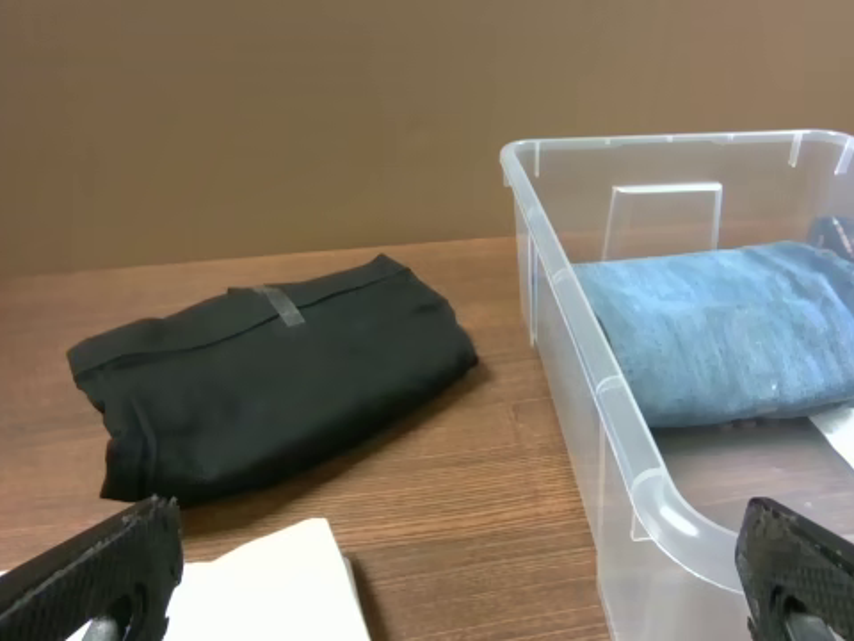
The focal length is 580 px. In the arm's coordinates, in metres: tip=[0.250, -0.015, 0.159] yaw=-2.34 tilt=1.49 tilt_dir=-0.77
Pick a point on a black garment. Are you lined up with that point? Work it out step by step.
Black garment: pixel (235, 390)
Where the gripper would land if lowered straight down: below the picture
Gap right in the picture ≈ -0.140 m
Gap up in the picture ≈ 0.211 m
Picture right, in the arm's axes = (cos(yaw), sin(yaw)) = (cos(-2.34), sin(-2.34)) = (-0.696, -0.718)
Picture up, in the arm's axes = (-sin(yaw), cos(yaw)) = (0.718, -0.696)
Move = gap right * picture right + gap up * picture up = -0.140 * (-0.696, -0.718) + 0.211 * (0.718, -0.696) = (0.249, -0.046) m
New position = tip + move = (0.250, -0.015) + (0.249, -0.046) = (0.499, -0.061) m
Length of the move = sqrt(0.249^2 + (-0.046)^2) = 0.253 m
Lined up (within 0.02 m)? 0.253 >= 0.02, so no
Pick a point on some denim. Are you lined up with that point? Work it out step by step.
Denim: pixel (769, 330)
Where the gripper would land if lowered straight down: below the picture
Gap right in the picture ≈ 0.180 m
Gap up in the picture ≈ 0.230 m
Picture right, in the arm's axes = (cos(yaw), sin(yaw)) = (cos(-2.34), sin(-2.34)) = (-0.696, -0.718)
Picture up, in the arm's axes = (-sin(yaw), cos(yaw)) = (0.718, -0.696)
Move = gap right * picture right + gap up * picture up = 0.180 * (-0.696, -0.718) + 0.230 * (0.718, -0.696) = (0.040, -0.289) m
New position = tip + move = (0.250, -0.015) + (0.040, -0.289) = (0.290, -0.304) m
Length of the move = sqrt(0.040^2 + (-0.289)^2) = 0.292 m
Lined up (within 0.02 m)? 0.292 >= 0.02, so no
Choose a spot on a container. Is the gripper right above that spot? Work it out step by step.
Container: pixel (630, 196)
Where the gripper would land if lowered straight down: below the picture
Gap right in the picture ≈ 0.131 m
Gap up in the picture ≈ 0.388 m
Picture right, in the arm's axes = (cos(yaw), sin(yaw)) = (cos(-2.34), sin(-2.34)) = (-0.696, -0.718)
Picture up, in the arm's axes = (-sin(yaw), cos(yaw)) = (0.718, -0.696)
Move = gap right * picture right + gap up * picture up = 0.131 * (-0.696, -0.718) + 0.388 * (0.718, -0.696) = (0.187, -0.364) m
New position = tip + move = (0.250, -0.015) + (0.187, -0.364) = (0.437, -0.379) m
Length of the move = sqrt(0.187^2 + (-0.364)^2) = 0.409 m
Lined up (within 0.02 m)? 0.409 >= 0.02, so no
